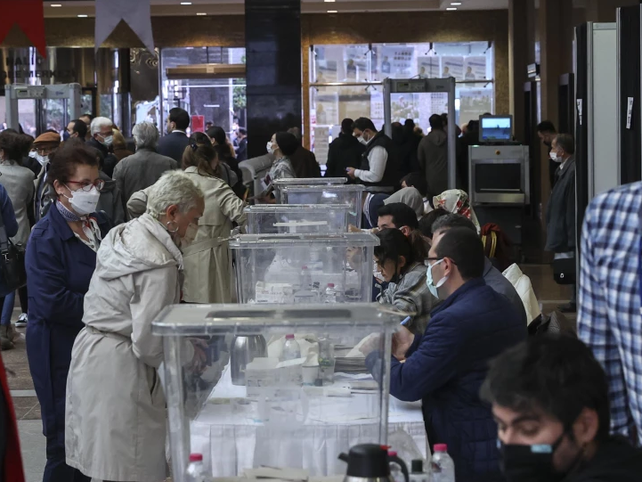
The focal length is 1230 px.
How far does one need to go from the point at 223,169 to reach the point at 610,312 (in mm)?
8167

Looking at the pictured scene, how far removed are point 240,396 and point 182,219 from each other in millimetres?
1085

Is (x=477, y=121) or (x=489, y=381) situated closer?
(x=489, y=381)

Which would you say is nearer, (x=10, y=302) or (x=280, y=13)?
(x=10, y=302)

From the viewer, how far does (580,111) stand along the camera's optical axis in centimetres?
998

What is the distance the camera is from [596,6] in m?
13.9

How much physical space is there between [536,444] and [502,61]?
19.9 metres

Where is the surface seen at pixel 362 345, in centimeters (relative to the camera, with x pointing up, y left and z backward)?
(-30, -12, -359)

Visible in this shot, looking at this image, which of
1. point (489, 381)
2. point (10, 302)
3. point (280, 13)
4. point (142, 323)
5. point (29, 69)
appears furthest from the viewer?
point (29, 69)

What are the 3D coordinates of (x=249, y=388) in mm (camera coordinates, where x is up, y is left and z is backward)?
(-428, 208, -3565)

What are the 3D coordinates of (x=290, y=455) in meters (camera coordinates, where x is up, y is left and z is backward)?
(-0.60, 0.08, -3.44)

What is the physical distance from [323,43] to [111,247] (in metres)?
17.9

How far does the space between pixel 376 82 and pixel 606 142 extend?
41.7 feet

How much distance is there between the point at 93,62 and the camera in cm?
2118

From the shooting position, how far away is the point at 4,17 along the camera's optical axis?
13360mm

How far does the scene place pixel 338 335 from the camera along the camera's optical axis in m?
3.53

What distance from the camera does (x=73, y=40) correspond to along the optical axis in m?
21.5

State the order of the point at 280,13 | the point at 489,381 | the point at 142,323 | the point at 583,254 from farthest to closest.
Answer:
the point at 280,13 → the point at 142,323 → the point at 583,254 → the point at 489,381

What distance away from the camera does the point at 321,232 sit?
6550 millimetres

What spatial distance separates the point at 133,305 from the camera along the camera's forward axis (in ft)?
13.8

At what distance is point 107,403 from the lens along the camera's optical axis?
426cm

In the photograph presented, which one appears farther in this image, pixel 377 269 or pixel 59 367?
pixel 377 269

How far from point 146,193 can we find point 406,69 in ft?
54.4
